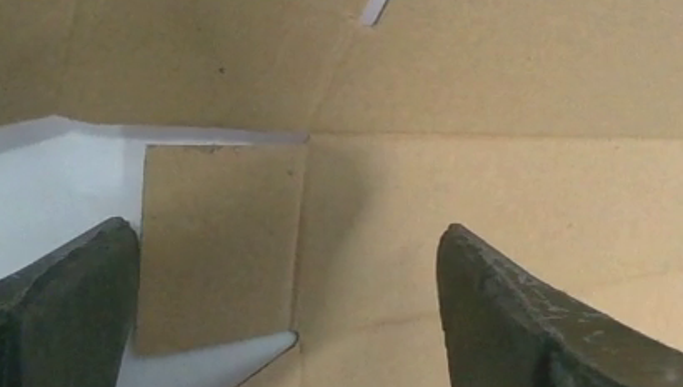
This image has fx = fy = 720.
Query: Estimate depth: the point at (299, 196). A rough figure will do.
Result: 17 centimeters
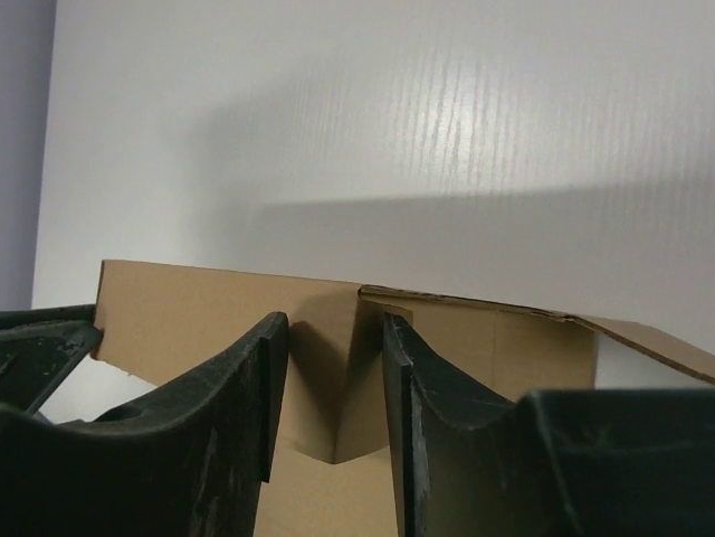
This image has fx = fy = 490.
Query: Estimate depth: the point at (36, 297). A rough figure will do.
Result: 59 centimeters
